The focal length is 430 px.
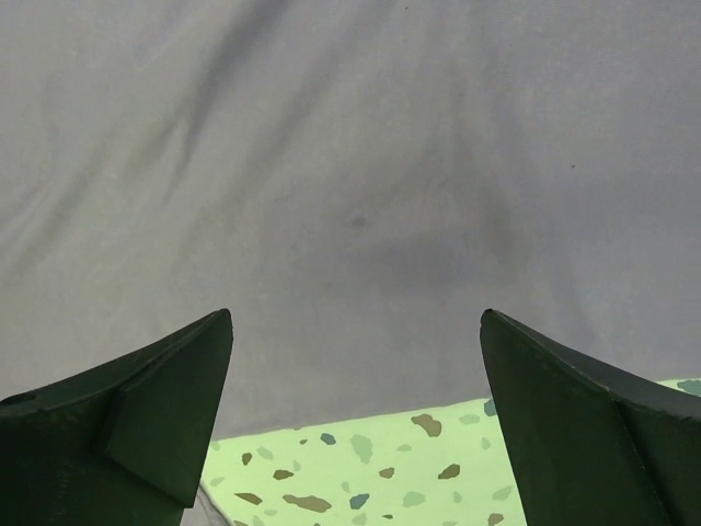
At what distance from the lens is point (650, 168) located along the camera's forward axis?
0.203 meters

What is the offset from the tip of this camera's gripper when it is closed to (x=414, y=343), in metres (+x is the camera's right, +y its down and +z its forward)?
(0.032, 0.023, 0.090)

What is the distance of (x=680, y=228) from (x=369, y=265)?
15.4 cm

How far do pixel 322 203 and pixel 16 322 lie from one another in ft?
0.674

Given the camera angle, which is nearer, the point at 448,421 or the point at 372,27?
the point at 372,27

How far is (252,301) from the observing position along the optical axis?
241 millimetres

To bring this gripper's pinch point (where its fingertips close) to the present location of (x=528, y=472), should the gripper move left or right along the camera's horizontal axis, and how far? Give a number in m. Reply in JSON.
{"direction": "right", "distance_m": 0.044}

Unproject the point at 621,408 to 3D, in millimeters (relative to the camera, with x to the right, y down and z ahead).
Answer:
(43, 23, 70)

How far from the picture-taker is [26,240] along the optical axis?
0.244 metres

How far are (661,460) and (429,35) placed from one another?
0.191 m

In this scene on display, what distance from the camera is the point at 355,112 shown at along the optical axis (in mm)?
209

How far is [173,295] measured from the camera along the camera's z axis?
0.245 metres

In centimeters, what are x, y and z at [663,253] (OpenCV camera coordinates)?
(15.2, -0.8, 21.3)

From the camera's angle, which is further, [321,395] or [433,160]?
[321,395]

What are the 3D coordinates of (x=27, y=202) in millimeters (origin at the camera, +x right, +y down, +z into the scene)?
(-185, -38, 238)

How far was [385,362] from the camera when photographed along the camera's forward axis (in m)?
0.244

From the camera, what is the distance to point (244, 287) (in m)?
0.239

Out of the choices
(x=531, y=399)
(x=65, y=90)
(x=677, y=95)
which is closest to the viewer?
(x=531, y=399)

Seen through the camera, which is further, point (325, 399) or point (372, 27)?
point (325, 399)

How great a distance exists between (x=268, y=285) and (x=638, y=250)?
192 mm

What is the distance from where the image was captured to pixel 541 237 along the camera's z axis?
0.216 metres

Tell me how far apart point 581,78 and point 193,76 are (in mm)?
184

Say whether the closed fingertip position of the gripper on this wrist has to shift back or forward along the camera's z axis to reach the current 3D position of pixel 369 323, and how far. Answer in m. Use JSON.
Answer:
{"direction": "forward", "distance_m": 0.089}

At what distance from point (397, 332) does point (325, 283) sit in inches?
1.88

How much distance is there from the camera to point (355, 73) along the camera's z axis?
0.669ft

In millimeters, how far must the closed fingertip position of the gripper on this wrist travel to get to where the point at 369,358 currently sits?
101

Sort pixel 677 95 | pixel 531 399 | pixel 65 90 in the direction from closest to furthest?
pixel 531 399 → pixel 677 95 → pixel 65 90
